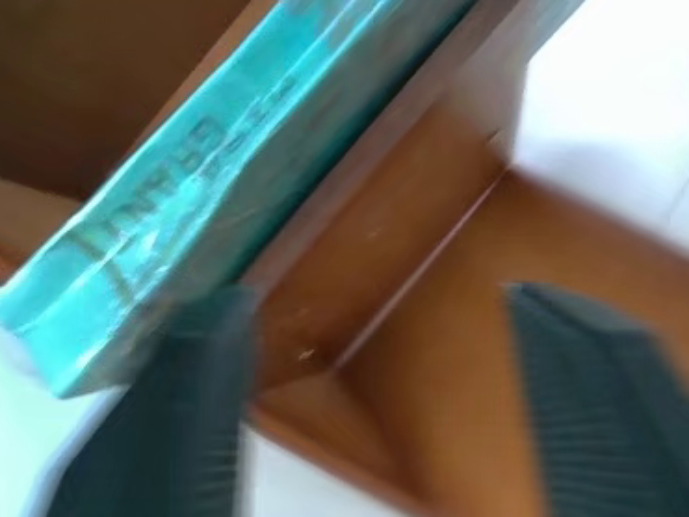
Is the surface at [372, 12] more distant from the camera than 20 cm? no
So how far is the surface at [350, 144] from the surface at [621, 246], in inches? 8.5 in
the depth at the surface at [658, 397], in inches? 2.9 in
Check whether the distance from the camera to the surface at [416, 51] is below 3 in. no
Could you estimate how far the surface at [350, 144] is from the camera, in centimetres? 15.8 cm
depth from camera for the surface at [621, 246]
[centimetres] 33.4 cm
